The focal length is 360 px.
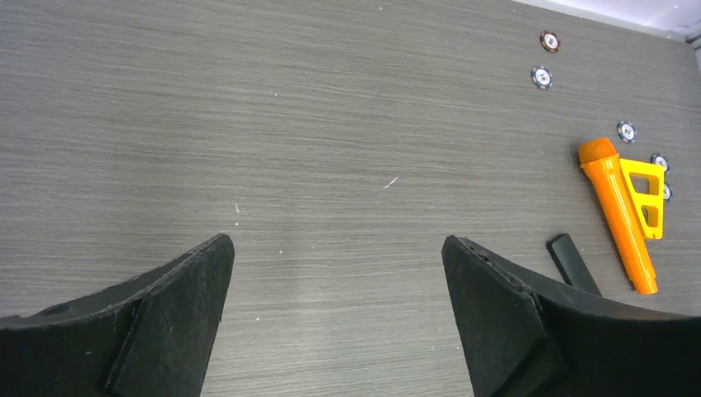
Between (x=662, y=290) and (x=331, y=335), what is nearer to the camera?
(x=331, y=335)

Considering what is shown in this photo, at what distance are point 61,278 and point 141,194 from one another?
10.2cm

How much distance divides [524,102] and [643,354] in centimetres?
56.8

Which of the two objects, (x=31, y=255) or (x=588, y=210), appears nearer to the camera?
(x=31, y=255)

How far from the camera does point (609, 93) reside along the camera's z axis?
1.998 feet

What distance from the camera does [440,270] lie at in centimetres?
44.3

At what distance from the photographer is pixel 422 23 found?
0.521 m

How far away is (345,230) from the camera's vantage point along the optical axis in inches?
16.50

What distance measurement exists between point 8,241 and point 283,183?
25.9 centimetres

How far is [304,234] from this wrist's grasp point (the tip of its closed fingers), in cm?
26.1

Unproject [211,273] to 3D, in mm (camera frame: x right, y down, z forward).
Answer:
(-48, 25, 122)

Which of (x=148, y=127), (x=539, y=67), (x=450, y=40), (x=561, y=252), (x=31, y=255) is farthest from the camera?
(x=539, y=67)

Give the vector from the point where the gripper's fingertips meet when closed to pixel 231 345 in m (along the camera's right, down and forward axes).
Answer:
(-0.117, 0.129, 0.209)

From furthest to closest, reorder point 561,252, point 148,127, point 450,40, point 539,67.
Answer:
1. point 539,67
2. point 450,40
3. point 561,252
4. point 148,127

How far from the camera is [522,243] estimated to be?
488mm

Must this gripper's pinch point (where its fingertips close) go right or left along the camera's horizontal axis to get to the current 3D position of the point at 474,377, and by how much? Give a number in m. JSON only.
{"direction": "right", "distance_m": 0.044}

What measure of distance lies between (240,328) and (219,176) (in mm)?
163

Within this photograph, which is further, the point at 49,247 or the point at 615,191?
the point at 615,191

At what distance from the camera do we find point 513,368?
9.0 cm

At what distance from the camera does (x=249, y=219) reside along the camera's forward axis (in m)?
0.390

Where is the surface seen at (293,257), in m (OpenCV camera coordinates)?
(-0.064, 0.064, 0.395)

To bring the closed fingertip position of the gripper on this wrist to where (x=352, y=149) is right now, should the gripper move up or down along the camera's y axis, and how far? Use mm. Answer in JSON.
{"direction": "up", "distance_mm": 80}

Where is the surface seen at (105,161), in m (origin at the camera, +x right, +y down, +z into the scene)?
(-0.250, -0.038, 0.361)

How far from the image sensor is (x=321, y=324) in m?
0.388

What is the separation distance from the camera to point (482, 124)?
51.3 cm

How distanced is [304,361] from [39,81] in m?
0.396

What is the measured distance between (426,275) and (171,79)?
375 millimetres
